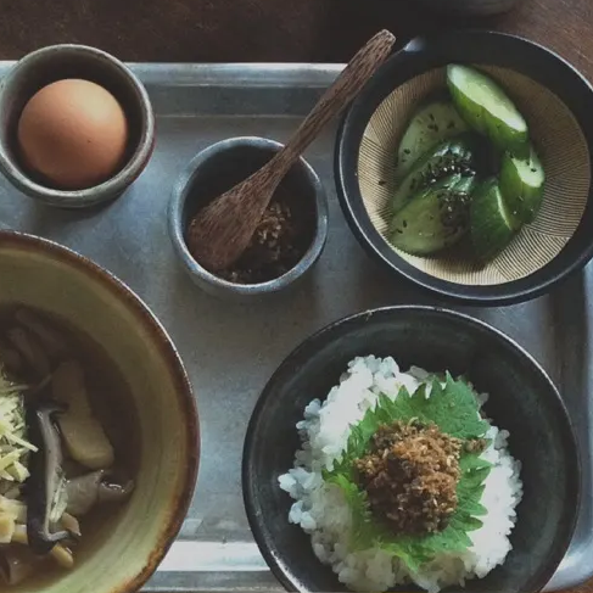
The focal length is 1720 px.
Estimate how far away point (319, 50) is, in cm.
69.1
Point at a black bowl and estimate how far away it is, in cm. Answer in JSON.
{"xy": [429, 352], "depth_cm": 65.0}
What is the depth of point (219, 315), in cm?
67.4
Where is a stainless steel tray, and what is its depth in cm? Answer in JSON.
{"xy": [213, 329], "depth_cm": 67.3}
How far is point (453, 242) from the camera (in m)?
0.67
